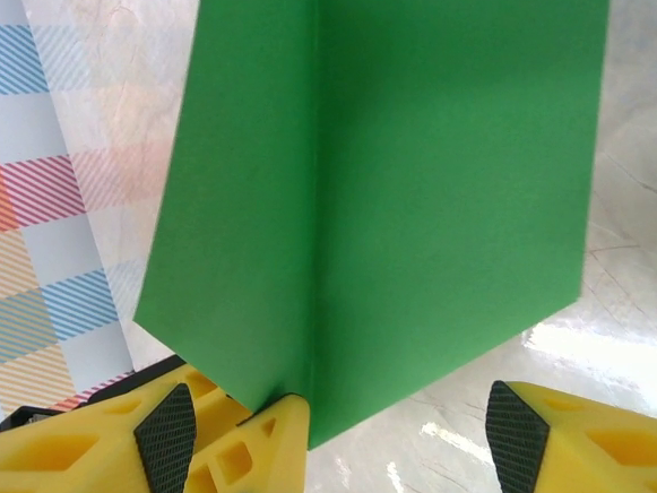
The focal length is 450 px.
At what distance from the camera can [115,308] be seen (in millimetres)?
627

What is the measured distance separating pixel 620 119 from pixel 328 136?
95 mm

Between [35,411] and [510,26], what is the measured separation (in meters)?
0.21

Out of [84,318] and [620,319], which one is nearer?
[620,319]

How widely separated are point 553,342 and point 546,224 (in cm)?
3.6

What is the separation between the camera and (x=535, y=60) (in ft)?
0.36

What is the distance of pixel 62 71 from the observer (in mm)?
483

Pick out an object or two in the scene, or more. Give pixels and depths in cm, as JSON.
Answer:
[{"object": "green sheet", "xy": [429, 191], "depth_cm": 14.5}]

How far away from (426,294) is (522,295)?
34mm

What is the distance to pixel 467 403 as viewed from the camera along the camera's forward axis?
16.3 centimetres

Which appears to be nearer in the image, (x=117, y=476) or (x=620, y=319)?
(x=117, y=476)

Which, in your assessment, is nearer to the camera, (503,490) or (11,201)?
(503,490)

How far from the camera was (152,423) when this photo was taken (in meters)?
0.08

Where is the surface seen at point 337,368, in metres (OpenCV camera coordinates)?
(0.004, 0.049, 0.180)

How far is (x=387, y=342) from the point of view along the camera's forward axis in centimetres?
16.9

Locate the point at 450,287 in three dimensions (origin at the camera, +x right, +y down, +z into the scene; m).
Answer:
(0.041, 0.014, 0.148)

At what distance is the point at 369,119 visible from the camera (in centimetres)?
15.4

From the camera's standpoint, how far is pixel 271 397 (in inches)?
6.20
